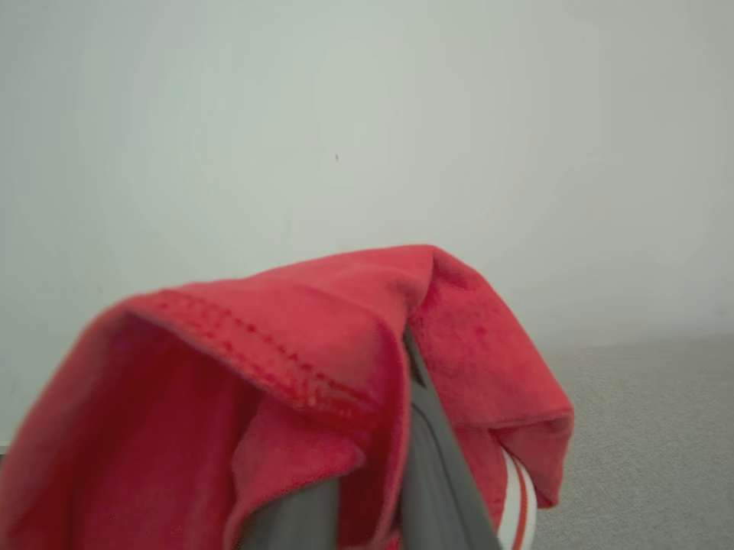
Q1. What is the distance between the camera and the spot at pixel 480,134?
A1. 63.7 centimeters

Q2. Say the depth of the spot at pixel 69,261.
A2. 62.4 centimeters

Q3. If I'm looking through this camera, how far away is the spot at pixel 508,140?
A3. 64.4 centimeters

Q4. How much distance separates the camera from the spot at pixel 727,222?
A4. 74.0 centimeters

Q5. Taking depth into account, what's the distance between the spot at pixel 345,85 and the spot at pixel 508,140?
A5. 28.5 centimeters

